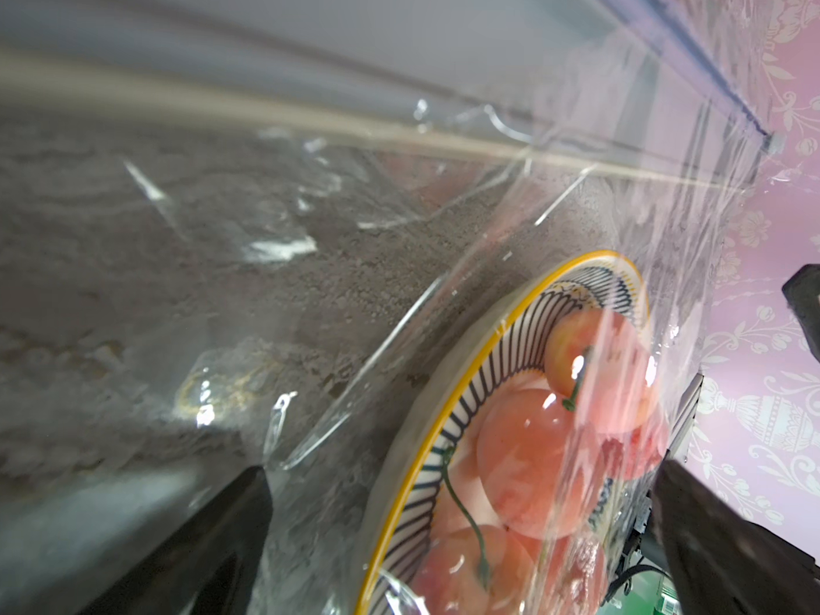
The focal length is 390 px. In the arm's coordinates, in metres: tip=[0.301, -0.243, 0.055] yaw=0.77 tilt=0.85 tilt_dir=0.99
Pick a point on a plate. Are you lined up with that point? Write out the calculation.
Plate: at (501, 346)
Spot straight below the gripper: (362, 403)
Gap right in the image ≈ 0.047 m
Gap up in the image ≈ 0.006 m
Image right, in the arm's axes = (cos(yaw), sin(yaw)) = (cos(0.77), sin(0.77)) = (0.718, 0.696)
Image up, in the arm's axes = (-sin(yaw), cos(yaw)) = (-0.696, 0.718)
Move = gap right × image right + gap up × image up = 0.047 × (0.718, 0.696) + 0.006 × (-0.696, 0.718) = (0.030, 0.037) m
Target = tip + move = (0.301, -0.243) + (0.030, 0.037) = (0.331, -0.206) m
Length of the move = √(0.030² + 0.037²) = 0.048 m
Lined up (within 0.02 m)? 0.048 ≥ 0.02, so no
